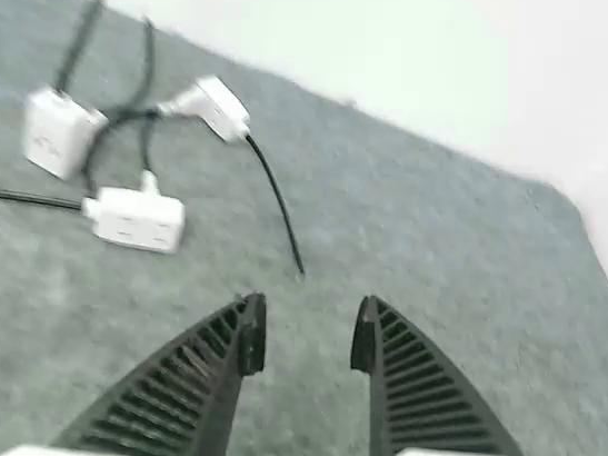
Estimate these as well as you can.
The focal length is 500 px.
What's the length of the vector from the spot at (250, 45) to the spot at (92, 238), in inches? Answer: roughly 11.0 inches
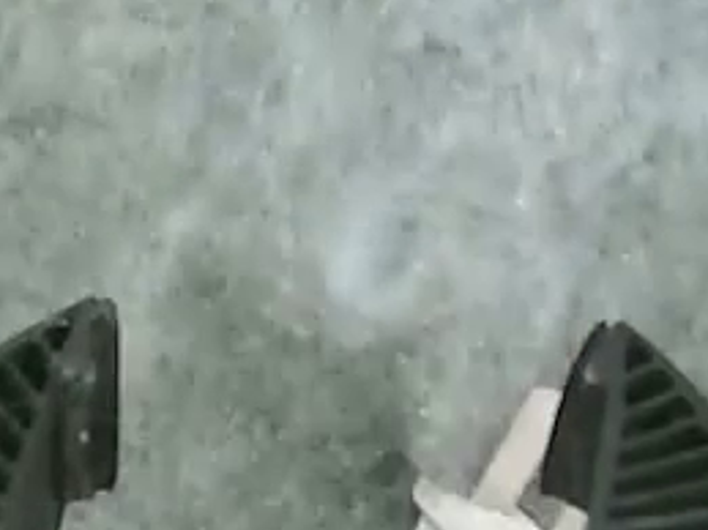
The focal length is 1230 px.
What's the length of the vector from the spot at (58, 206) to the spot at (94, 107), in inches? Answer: roughly 0.5 inches
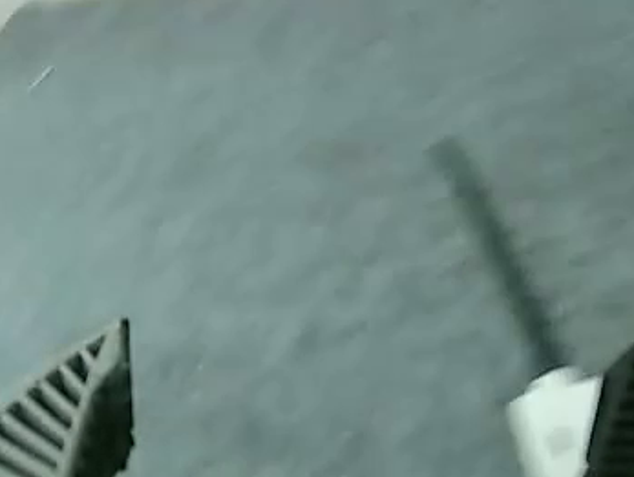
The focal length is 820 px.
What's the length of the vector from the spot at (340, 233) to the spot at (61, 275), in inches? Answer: roughly 5.4 inches
